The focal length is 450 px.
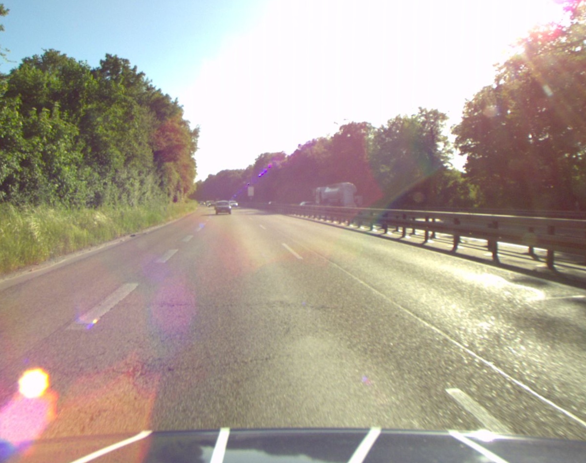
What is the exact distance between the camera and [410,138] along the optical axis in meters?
52.8

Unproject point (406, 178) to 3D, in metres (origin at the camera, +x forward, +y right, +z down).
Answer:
(53.92, 12.55, -6.27)

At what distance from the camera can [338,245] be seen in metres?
15.2

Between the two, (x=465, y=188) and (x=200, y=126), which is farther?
(x=200, y=126)

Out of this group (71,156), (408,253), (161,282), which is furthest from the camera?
(71,156)

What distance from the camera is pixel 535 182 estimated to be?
123 feet

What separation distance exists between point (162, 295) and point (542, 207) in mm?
34352

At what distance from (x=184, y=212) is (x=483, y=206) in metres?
29.4

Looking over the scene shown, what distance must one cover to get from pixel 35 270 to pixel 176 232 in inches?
483

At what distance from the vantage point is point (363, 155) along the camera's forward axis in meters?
73.2

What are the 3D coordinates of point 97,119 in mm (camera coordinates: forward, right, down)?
(25489, -12090, -6895)

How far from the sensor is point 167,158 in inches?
2313

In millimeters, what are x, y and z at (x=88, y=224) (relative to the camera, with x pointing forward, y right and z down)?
(16434, -8091, -242)

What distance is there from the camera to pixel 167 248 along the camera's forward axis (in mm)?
15266

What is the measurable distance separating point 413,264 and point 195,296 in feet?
18.4

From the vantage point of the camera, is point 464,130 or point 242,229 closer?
point 242,229

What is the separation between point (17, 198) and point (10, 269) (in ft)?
27.9

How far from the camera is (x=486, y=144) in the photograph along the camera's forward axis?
43.6 metres

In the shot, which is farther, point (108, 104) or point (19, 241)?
point (108, 104)

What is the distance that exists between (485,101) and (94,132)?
3662 centimetres

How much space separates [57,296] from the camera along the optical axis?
7637 mm

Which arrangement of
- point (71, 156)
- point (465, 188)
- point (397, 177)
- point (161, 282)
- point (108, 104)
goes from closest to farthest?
point (161, 282)
point (71, 156)
point (108, 104)
point (465, 188)
point (397, 177)

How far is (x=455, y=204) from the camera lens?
159 feet
